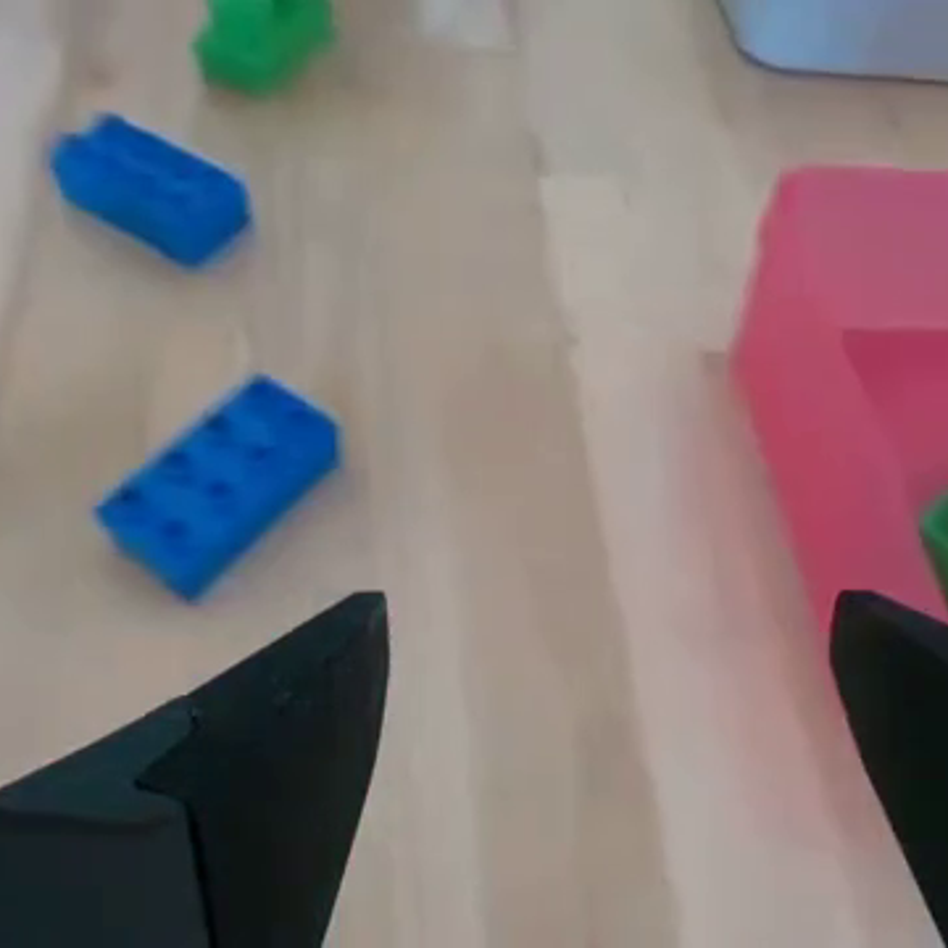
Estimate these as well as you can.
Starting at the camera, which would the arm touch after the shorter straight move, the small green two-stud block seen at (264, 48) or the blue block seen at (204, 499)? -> the blue block
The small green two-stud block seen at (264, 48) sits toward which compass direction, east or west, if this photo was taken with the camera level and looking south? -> east
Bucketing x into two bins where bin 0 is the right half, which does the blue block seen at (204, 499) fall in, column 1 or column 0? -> column 1
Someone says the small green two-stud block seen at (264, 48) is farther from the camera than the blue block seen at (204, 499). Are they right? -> yes
